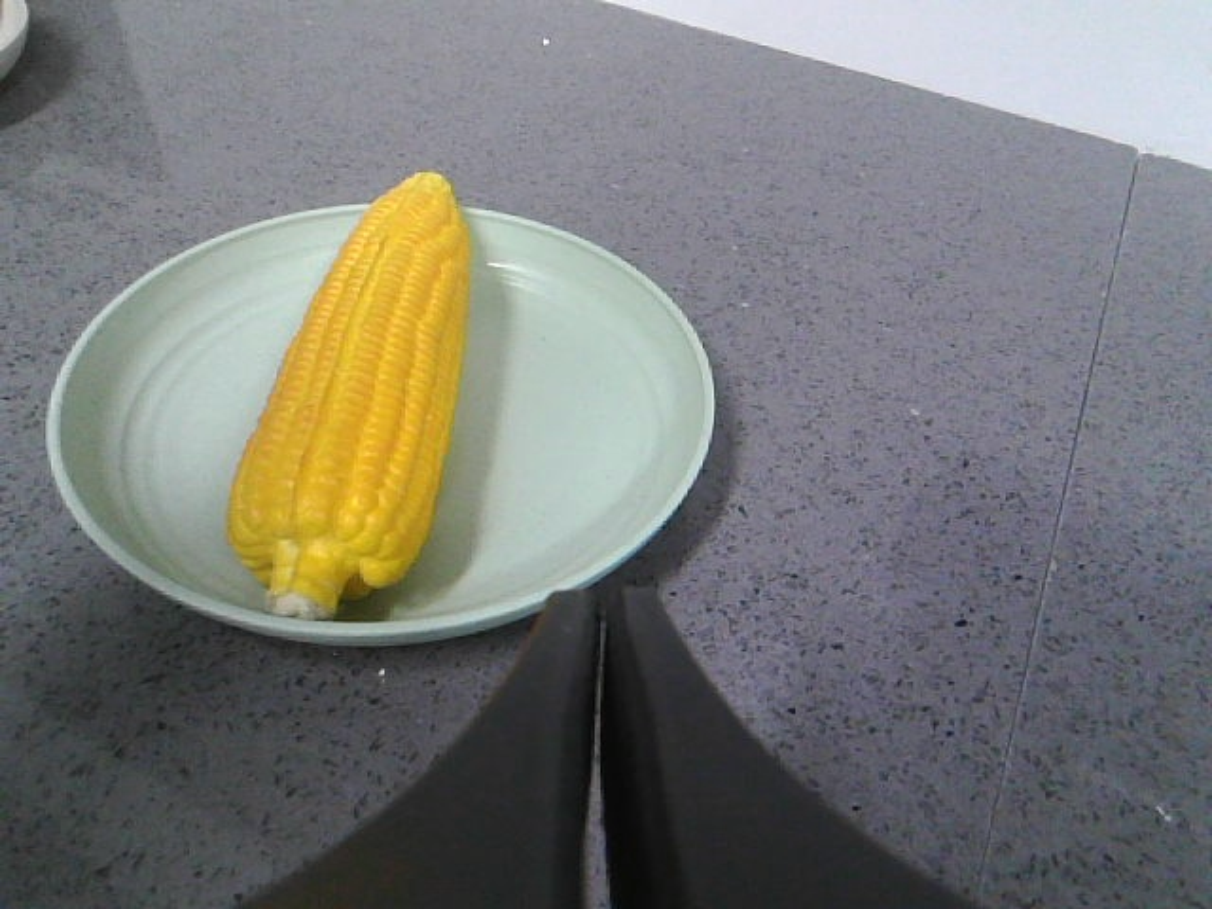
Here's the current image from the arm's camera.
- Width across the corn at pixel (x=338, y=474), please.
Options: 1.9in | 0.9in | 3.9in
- 1.9in
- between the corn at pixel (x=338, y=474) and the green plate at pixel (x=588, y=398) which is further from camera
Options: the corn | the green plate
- the green plate
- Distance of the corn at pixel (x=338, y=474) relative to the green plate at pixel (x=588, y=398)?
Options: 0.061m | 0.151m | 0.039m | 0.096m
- 0.096m
